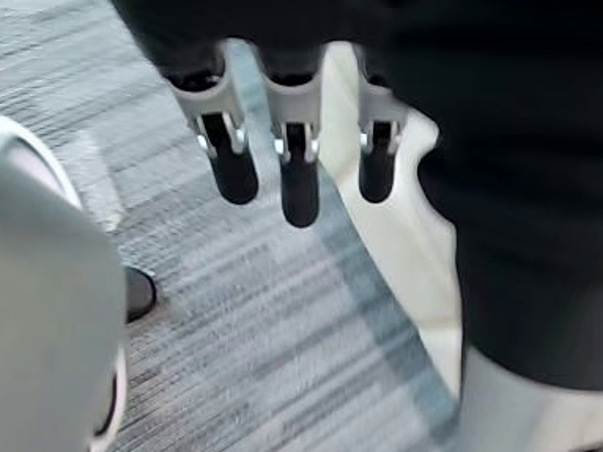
lens-to-spot at pixel column 304, row 196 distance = 18.1 cm
closer one (the spot at pixel column 186, row 79, the spot at pixel column 7, row 178) = the spot at pixel column 186, row 79
the spot at pixel column 307, row 389 z distance from camera = 58.3 cm
